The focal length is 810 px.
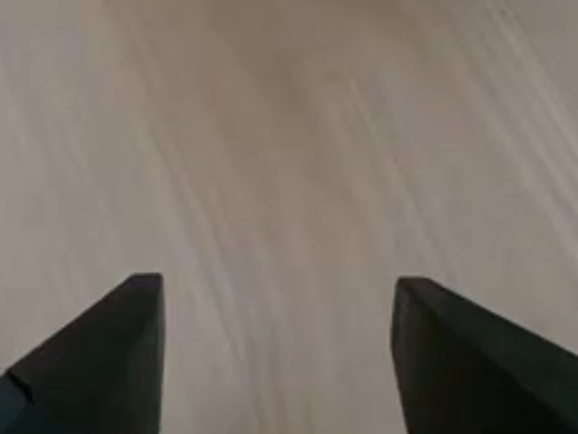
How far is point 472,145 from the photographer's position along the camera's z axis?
16.7cm

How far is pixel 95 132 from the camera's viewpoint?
0.144m

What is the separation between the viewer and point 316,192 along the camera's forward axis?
153mm

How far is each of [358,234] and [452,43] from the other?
5.2 centimetres

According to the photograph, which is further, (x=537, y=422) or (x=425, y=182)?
(x=425, y=182)

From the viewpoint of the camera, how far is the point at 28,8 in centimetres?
14.9

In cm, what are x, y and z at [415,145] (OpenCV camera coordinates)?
(2.5, -1.5, 16.3)

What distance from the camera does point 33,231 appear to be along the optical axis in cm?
13.4

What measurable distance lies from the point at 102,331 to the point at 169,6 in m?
0.092

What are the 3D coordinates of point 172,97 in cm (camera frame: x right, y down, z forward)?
(-2.3, -2.3, 15.1)

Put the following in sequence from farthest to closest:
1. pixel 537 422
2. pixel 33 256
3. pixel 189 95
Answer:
pixel 189 95 > pixel 33 256 > pixel 537 422

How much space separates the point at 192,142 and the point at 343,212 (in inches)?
1.23

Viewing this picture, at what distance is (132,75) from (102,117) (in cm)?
1.1

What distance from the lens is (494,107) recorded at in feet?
0.567

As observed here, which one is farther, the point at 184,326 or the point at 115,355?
the point at 184,326

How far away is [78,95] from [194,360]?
2.10 inches

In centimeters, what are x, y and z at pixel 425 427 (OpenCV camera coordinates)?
(1.5, 2.4, 9.7)

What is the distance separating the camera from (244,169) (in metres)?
0.150

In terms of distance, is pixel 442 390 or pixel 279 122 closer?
pixel 442 390

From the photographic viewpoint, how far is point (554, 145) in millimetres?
173

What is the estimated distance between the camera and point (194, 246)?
0.465 ft

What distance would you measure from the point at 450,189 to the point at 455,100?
2.1 cm

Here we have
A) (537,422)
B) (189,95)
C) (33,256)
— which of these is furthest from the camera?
(189,95)
